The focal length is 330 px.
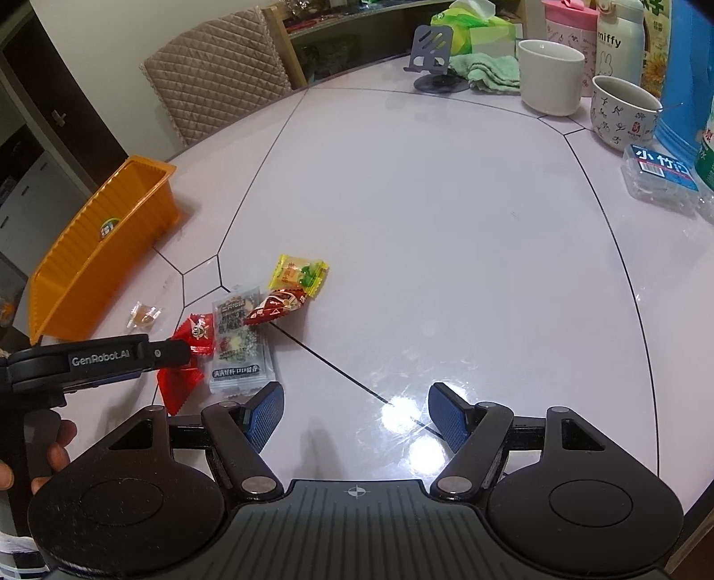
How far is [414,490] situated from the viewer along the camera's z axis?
0.185 feet

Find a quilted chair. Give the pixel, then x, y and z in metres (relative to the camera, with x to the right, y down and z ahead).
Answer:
(219, 84), at (-0.452, -0.736, 0.850)

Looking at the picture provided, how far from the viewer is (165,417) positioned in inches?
3.11

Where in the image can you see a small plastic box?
(660, 176)

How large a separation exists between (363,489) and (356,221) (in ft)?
0.830

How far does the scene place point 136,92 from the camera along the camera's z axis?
0.888m

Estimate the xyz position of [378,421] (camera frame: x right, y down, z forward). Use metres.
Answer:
(0.013, 0.069, 0.194)

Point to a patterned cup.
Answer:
[622,116]

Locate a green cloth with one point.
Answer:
[486,72]

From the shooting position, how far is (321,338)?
234 millimetres

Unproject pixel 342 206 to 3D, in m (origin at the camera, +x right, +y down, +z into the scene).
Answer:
(-0.013, -0.094, 0.299)

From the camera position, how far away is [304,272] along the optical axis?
0.250 m

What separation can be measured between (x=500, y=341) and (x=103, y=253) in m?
0.395

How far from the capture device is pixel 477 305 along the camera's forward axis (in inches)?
8.49

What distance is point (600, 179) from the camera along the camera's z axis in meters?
0.243

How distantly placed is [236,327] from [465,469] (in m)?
0.198

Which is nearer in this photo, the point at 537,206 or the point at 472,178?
the point at 537,206

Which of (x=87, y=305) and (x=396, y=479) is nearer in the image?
(x=396, y=479)

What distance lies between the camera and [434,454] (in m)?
0.175

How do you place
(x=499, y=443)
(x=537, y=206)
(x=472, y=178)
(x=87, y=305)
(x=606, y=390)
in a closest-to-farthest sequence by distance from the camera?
(x=499, y=443), (x=606, y=390), (x=537, y=206), (x=472, y=178), (x=87, y=305)

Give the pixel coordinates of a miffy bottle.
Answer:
(617, 40)

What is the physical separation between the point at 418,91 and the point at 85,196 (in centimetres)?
321.9

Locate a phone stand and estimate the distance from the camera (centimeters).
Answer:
[430,53], 34.4 centimeters
